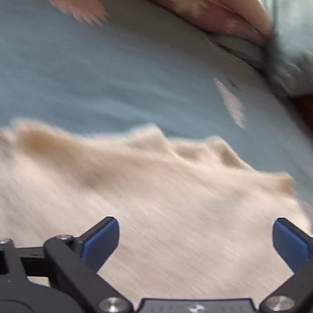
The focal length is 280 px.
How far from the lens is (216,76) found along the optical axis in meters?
0.413

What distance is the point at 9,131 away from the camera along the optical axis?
6.88 inches

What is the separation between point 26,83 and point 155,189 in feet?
0.434

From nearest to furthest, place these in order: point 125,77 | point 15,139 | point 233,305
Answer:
point 233,305
point 15,139
point 125,77

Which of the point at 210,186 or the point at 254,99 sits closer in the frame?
the point at 210,186

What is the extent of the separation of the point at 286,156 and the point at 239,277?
27.3 centimetres

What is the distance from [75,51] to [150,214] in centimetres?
17.3

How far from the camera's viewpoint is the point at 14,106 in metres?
0.190

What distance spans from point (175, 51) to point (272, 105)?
0.232 m

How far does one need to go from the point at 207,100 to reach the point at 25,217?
276mm

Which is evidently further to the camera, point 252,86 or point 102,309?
point 252,86

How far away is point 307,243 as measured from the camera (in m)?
0.097

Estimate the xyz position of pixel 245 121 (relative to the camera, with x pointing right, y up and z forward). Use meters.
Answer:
(0.125, 0.050, 0.389)

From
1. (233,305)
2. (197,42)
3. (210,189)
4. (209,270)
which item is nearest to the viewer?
(233,305)

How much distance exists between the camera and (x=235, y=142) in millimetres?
344

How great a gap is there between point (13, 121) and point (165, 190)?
0.124 meters

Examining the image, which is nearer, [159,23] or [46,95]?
[46,95]

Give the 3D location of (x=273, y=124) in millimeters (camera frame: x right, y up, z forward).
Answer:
(197, 55, 449)

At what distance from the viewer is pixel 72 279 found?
7.4cm

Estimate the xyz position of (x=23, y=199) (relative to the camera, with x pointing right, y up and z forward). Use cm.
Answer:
(-7.8, -2.5, 15.1)

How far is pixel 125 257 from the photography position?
0.534 feet

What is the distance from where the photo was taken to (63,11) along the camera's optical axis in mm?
275

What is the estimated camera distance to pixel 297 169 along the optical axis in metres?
0.418
